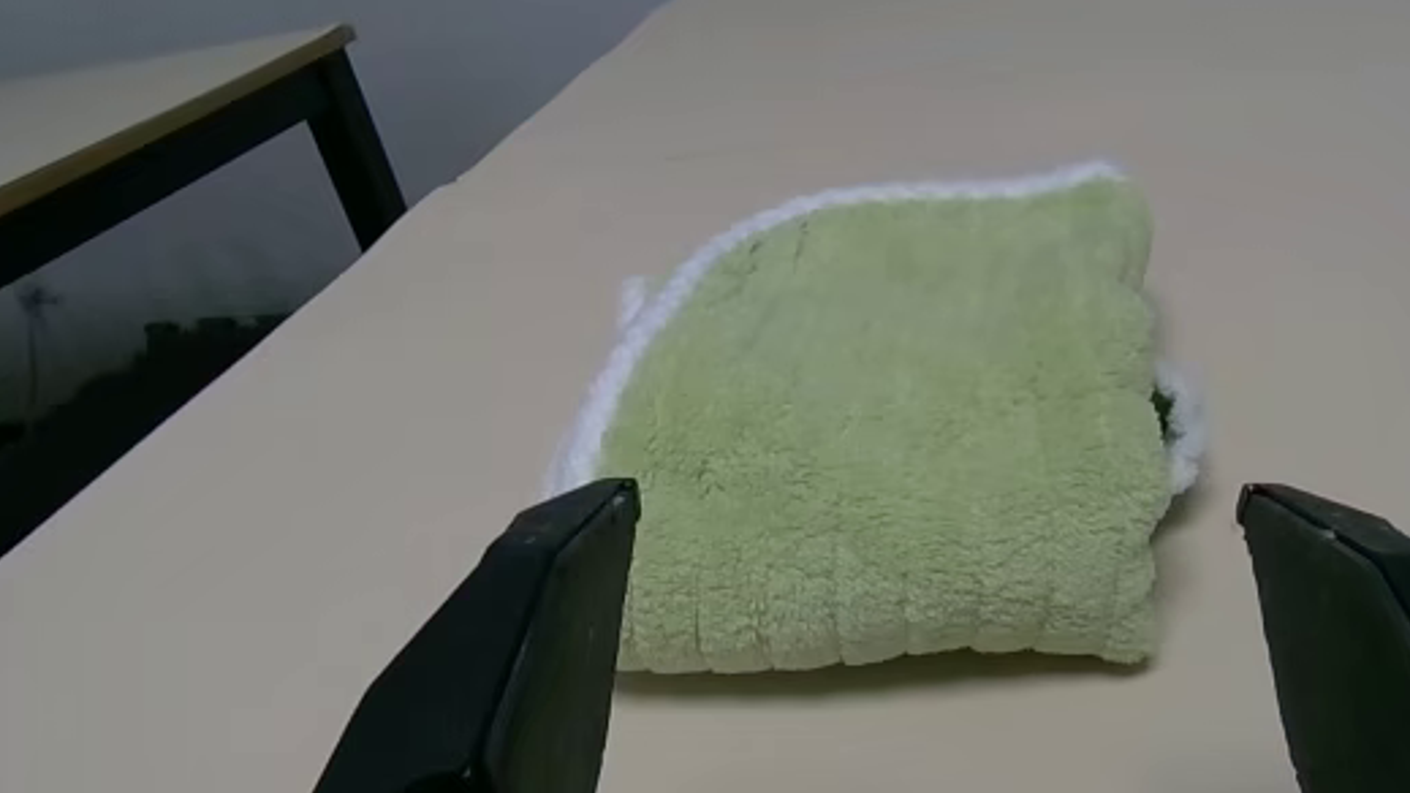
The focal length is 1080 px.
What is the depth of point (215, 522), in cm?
30.7
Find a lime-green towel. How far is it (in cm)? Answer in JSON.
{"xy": [897, 433], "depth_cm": 20.5}
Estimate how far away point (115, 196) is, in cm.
93.5
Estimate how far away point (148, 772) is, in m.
0.224
